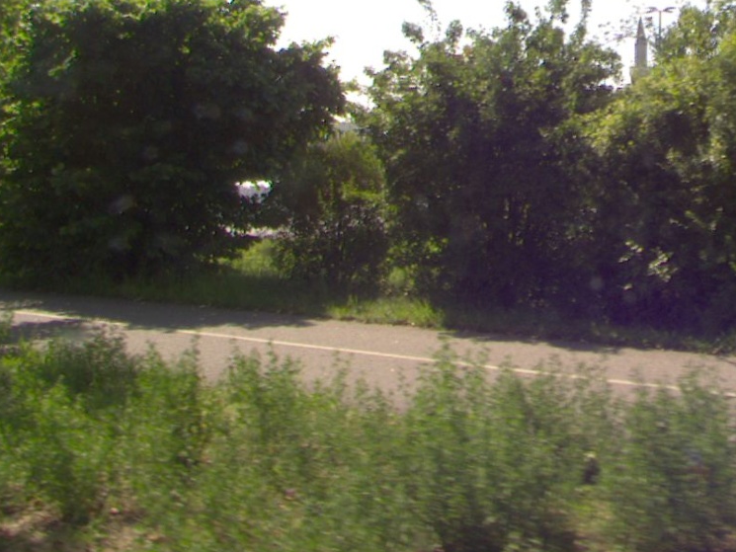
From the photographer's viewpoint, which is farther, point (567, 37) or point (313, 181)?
point (313, 181)

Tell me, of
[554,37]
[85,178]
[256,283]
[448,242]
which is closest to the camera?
[554,37]

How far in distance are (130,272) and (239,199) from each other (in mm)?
2213

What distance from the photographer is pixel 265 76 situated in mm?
16090

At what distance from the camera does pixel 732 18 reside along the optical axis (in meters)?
9.84

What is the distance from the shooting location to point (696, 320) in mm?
10399

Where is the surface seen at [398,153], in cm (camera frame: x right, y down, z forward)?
(41, -154, 1284)

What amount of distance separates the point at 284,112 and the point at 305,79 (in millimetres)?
1802

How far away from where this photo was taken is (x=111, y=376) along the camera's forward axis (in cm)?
770

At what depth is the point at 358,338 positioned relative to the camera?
35.5 ft

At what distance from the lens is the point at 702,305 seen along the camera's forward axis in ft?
35.3

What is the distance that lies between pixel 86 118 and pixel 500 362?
35.4 ft

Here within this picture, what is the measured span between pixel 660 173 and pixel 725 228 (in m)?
1.08

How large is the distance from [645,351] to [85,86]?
35.6 feet

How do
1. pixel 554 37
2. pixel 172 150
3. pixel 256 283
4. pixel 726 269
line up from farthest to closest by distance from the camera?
pixel 172 150 → pixel 256 283 → pixel 554 37 → pixel 726 269

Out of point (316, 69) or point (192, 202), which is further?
point (316, 69)

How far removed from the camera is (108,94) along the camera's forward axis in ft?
54.2

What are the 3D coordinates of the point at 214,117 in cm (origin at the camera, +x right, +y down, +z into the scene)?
(-287, -297, 1943)

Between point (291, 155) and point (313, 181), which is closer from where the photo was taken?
point (313, 181)

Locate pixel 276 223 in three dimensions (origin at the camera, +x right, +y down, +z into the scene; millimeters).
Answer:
(-1301, -759, 14818)

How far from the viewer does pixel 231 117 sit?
1623cm

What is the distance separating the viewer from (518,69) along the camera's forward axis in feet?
38.5

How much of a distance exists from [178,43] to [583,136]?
8.05 metres
